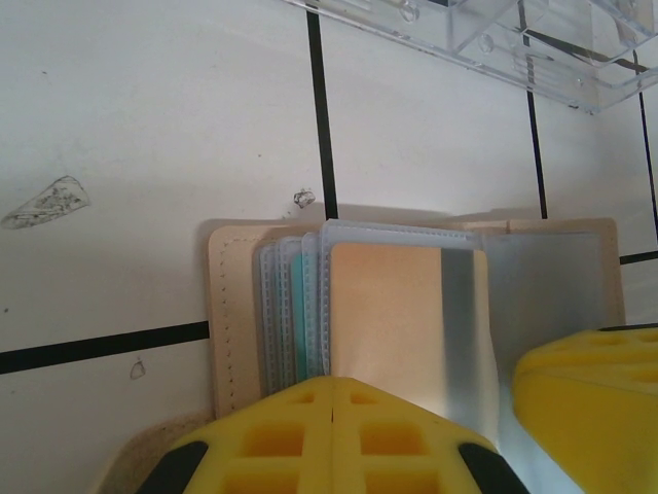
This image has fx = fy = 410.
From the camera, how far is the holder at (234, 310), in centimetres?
9.4 centimetres
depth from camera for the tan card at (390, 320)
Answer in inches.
4.1 inches
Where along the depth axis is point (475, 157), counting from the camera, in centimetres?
14.4 centimetres
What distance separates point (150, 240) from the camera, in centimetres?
8.9 centimetres
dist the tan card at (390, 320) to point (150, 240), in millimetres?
61 millimetres
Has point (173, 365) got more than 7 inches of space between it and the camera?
no
